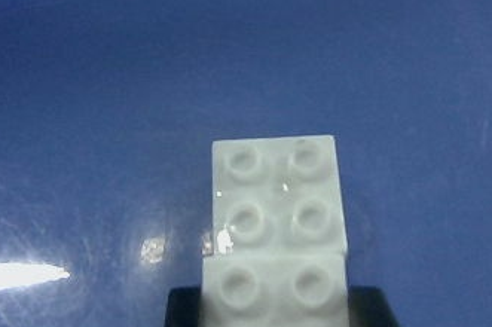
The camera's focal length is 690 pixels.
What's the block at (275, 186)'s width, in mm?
31 millimetres

